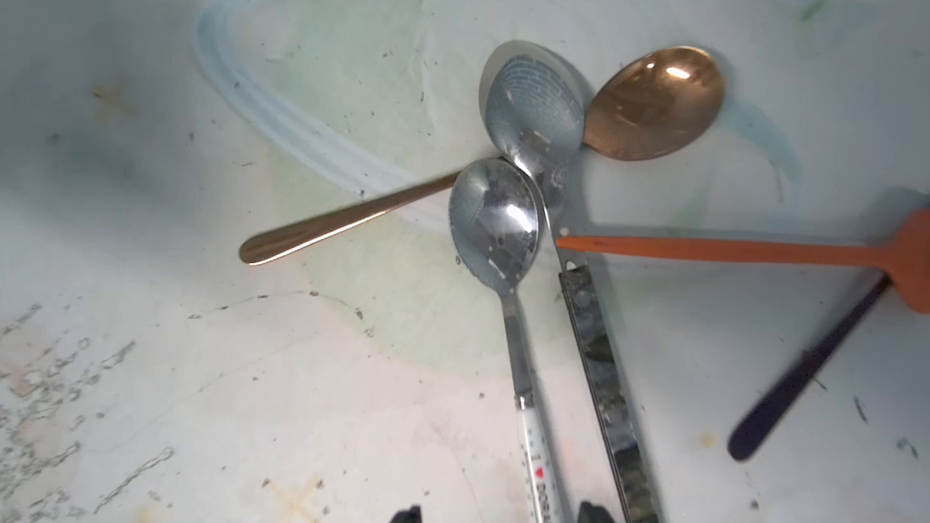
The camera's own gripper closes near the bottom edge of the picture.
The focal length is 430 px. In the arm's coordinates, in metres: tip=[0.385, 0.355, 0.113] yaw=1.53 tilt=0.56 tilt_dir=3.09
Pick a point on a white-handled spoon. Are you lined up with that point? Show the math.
White-handled spoon: pixel (542, 466)
Spot straight below the gripper: (484, 418)
Offset right in the image ≈ 0.025 m
Offset up in the image ≈ -0.018 m
Image right, in the arm's axes = (cos(yaw), sin(yaw)) = (cos(1.53), sin(1.53)) = (0.041, 0.999)
Image up, in the arm's axes = (-sin(yaw), cos(yaw)) = (-0.999, 0.041)
Move = offset right × image right + offset up × image up = 0.025 × (0.041, 0.999) + (-0.018) × (-0.999, 0.041) = (0.019, 0.024) m
Target = tip + move = (0.385, 0.355) + (0.019, 0.024) = (0.404, 0.379) m
Distance to move = √(0.019² + 0.024²) = 0.031 m
Lined up (within 0.02 m)? 0.031 ≥ 0.02, so no
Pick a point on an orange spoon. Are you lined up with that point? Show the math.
Orange spoon: pixel (735, 249)
Spot straight below the gripper: (484, 418)
Offset right in the image ≈ 0.105 m
Offset up in the image ≈ 0.068 m
Image right, in the arm's axes = (cos(yaw), sin(yaw)) = (cos(1.53), sin(1.53)) = (0.041, 0.999)
Image up, in the arm's axes = (-sin(yaw), cos(yaw)) = (-0.999, 0.041)
Move = offset right × image right + offset up × image up = 0.105 × (0.041, 0.999) + 0.068 × (-0.999, 0.041) = (-0.064, 0.108) m
Target = tip + move = (0.385, 0.355) + (-0.064, 0.108) = (0.321, 0.463) m
Distance to move = √((-0.064)² + 0.108²) = 0.126 m
Lined up (within 0.02 m)? 0.126 ≥ 0.02, so no
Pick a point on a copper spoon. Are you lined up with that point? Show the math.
Copper spoon: pixel (655, 102)
Spot straight below the gripper: (484, 418)
Offset right in the image ≈ 0.069 m
Offset up in the image ≈ 0.124 m
Image right, in the arm's axes = (cos(yaw), sin(yaw)) = (cos(1.53), sin(1.53)) = (0.041, 0.999)
Image up, in the arm's axes = (-sin(yaw), cos(yaw)) = (-0.999, 0.041)
Move = offset right × image right + offset up × image up = 0.069 × (0.041, 0.999) + 0.124 × (-0.999, 0.041) = (-0.121, 0.074) m
Target = tip + move = (0.385, 0.355) + (-0.121, 0.074) = (0.264, 0.429) m
Distance to move = √((-0.121)² + 0.074²) = 0.142 m
Lined up (within 0.02 m)? 0.142 ≥ 0.02, so no
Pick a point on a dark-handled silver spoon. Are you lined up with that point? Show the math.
Dark-handled silver spoon: pixel (534, 105)
Spot straight below the gripper: (484, 418)
Offset right in the image ≈ 0.020 m
Offset up in the image ≈ 0.128 m
Image right, in the arm's axes = (cos(yaw), sin(yaw)) = (cos(1.53), sin(1.53)) = (0.041, 0.999)
Image up, in the arm's axes = (-sin(yaw), cos(yaw)) = (-0.999, 0.041)
Move = offset right × image right + offset up × image up = 0.020 × (0.041, 0.999) + 0.128 × (-0.999, 0.041) = (-0.127, 0.025) m
Target = tip + move = (0.385, 0.355) + (-0.127, 0.025) = (0.258, 0.380) m
Distance to move = √((-0.127)² + 0.025²) = 0.129 m
Lined up (within 0.02 m)? 0.129 ≥ 0.02, so no
